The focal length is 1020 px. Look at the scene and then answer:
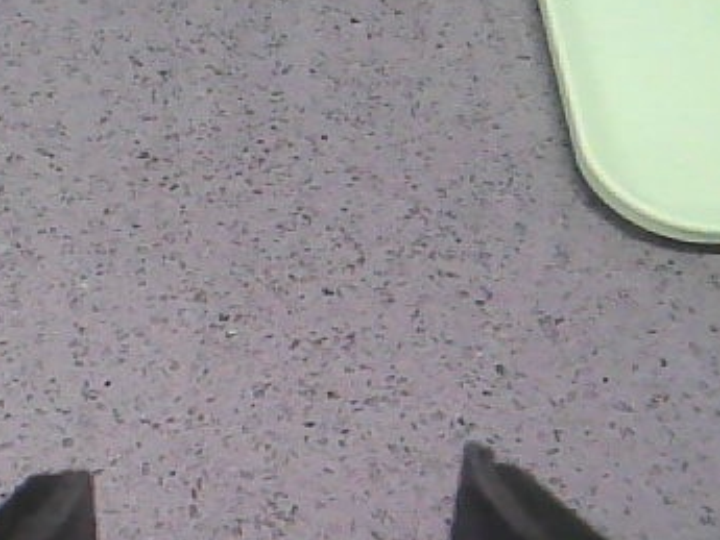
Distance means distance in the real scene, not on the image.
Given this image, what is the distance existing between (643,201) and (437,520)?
120 mm

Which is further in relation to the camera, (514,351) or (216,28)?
(216,28)

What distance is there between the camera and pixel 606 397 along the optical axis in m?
0.288

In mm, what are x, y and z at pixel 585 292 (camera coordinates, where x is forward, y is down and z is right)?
(308, 7, 66)

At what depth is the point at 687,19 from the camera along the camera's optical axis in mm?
386

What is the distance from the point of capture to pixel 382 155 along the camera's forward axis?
1.080 ft

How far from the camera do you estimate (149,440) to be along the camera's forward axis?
259 millimetres

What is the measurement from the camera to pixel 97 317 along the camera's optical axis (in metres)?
0.278

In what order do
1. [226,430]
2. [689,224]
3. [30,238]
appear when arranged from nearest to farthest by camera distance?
1. [226,430]
2. [30,238]
3. [689,224]

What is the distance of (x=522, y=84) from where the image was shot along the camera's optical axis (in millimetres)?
357

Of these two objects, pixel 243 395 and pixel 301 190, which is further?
pixel 301 190

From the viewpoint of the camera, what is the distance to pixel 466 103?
34.8cm

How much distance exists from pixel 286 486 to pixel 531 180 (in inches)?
5.22

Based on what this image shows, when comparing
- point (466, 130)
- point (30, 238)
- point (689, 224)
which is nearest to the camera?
point (30, 238)

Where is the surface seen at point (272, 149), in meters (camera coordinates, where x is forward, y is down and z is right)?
(0.324, -0.038, -0.028)

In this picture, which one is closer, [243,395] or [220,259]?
[243,395]

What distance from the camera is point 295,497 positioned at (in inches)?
10.09

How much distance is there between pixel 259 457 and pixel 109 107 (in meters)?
0.131

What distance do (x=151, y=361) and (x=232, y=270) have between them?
38 mm

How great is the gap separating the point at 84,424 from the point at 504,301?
0.408ft

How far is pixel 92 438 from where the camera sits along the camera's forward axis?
257 mm

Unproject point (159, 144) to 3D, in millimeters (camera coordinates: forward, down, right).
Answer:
(319, -39, -63)

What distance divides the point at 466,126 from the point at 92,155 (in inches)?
4.78
